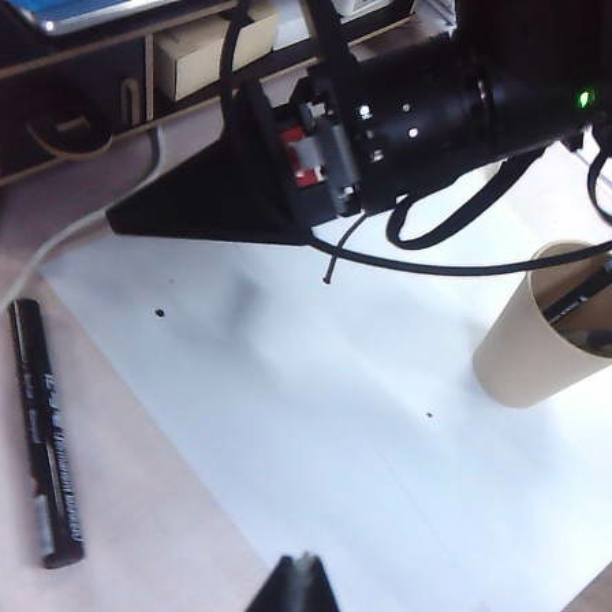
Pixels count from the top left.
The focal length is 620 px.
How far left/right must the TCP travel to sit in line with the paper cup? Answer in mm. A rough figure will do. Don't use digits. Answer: Right ninety-seven millimetres.
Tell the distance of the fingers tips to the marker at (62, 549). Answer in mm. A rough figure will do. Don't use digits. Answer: Two hundred twenty-eight millimetres.
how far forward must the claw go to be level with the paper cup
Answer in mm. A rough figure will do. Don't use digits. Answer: Two hundred twenty-nine millimetres.
